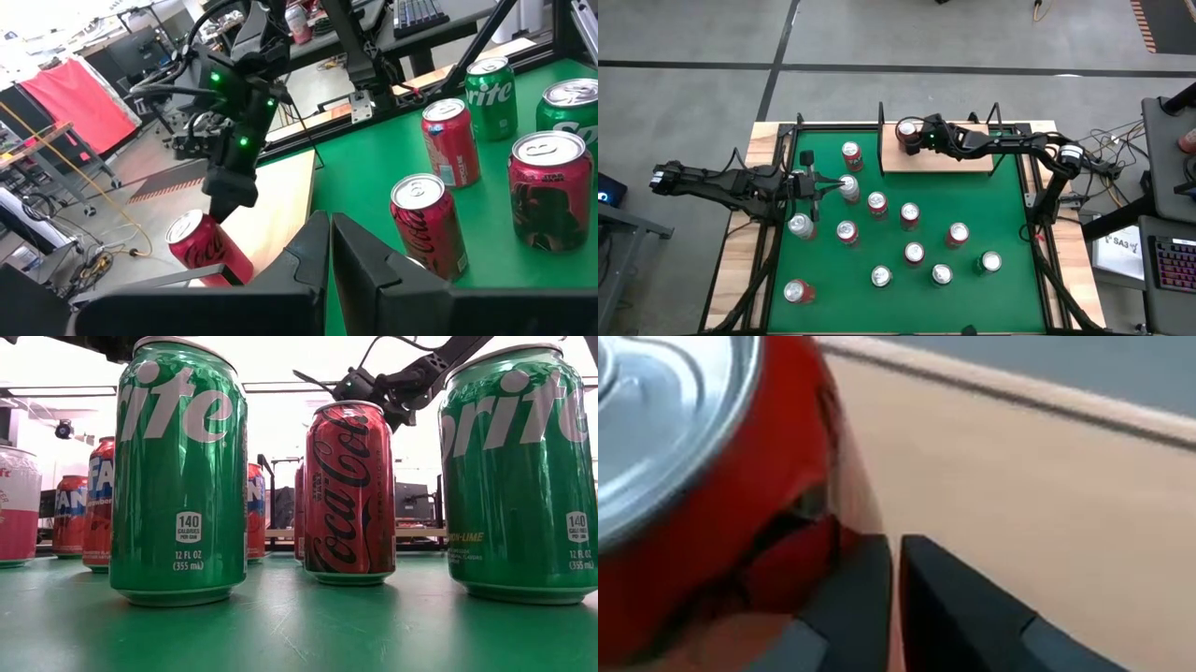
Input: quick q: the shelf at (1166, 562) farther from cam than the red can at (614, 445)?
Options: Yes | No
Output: Yes
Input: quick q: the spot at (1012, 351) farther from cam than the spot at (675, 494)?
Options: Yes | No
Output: Yes
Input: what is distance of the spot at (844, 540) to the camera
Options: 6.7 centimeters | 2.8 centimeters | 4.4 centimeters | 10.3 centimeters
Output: 10.3 centimeters
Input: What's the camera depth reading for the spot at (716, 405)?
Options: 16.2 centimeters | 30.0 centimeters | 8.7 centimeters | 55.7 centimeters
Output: 8.7 centimeters
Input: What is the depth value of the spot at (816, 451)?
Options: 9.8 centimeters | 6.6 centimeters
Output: 9.8 centimeters
